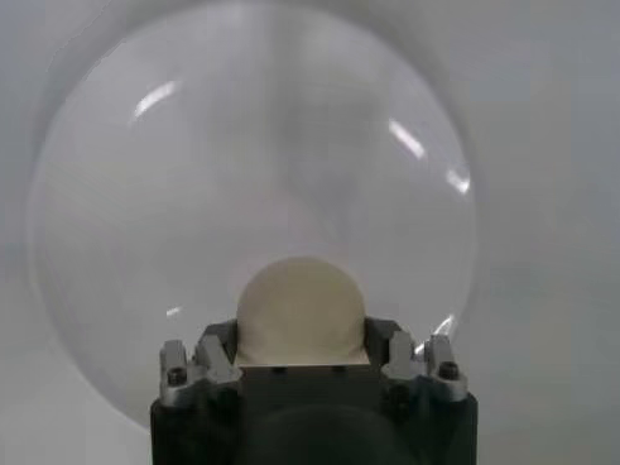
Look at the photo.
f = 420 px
Prompt: depth from camera for pixel (308, 152)
Report lengths in centimeters. Format: JSON
Response: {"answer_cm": 32.2}

Prompt: how far away is pixel (320, 125) from the camera in this shot
Report lengths in centimeters. Format: JSON
Response: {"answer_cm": 32.1}

Prompt: What's the range from the camera to pixel (34, 229)? Report lengths in centimeters. Format: JSON
Response: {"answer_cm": 26.7}

